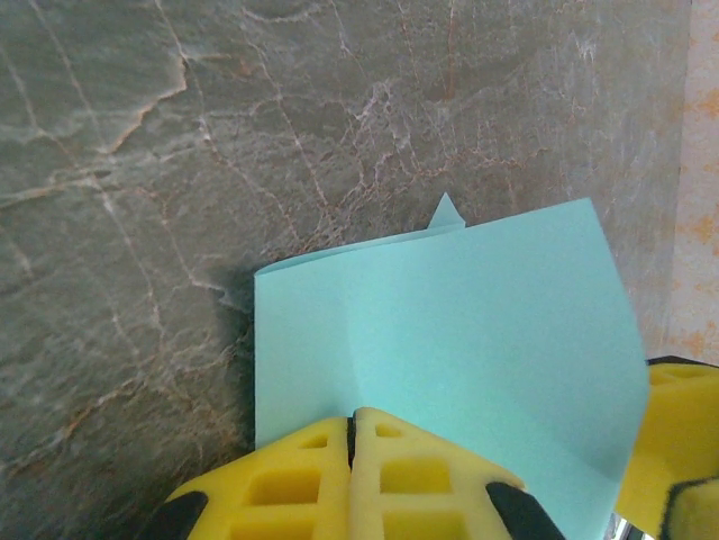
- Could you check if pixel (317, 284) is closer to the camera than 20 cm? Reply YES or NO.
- YES.
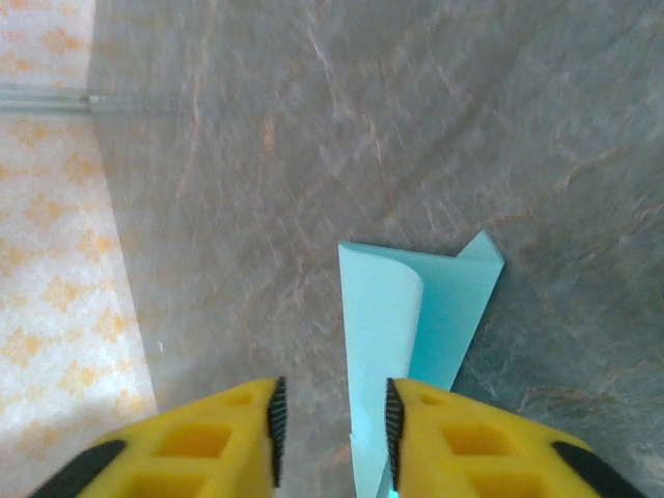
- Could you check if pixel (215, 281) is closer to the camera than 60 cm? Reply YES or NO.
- YES.
